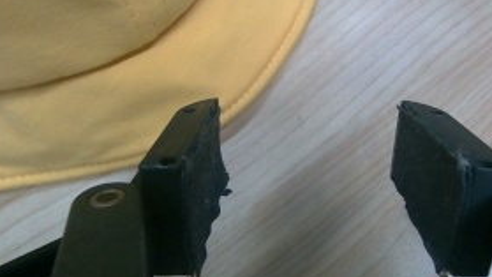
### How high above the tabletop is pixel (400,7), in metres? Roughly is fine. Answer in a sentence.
Its height is 0.00 metres.

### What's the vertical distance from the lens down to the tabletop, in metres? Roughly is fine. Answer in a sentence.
It's 0.13 metres up.

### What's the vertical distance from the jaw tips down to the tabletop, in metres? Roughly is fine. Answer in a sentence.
The drop is 0.03 metres.

